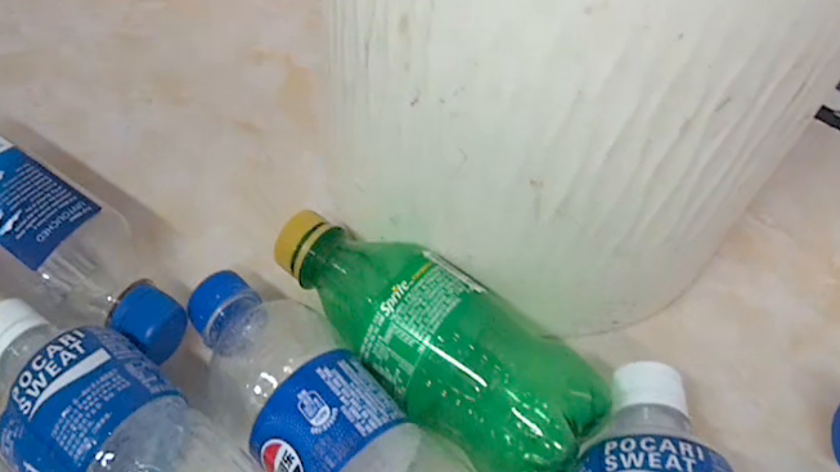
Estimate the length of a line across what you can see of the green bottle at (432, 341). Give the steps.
Real size ≈ 16.0 cm
Opposite edges: (283, 229), (578, 451)
Size in the image = √((578 − 283)² + (451 − 229)²) = 369 px
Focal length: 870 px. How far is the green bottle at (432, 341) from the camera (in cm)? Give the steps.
Depth = focal length × real size ÷ size in the image = 870 × 16.0 ÷ 369 = 37.7 cm
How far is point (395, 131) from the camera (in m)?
0.368
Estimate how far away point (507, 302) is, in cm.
40.8
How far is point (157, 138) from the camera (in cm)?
49.4
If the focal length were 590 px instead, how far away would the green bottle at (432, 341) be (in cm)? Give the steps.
Depth = focal length × real size ÷ size in the image = 590 × 16.0 ÷ 369 = 25.6 cm
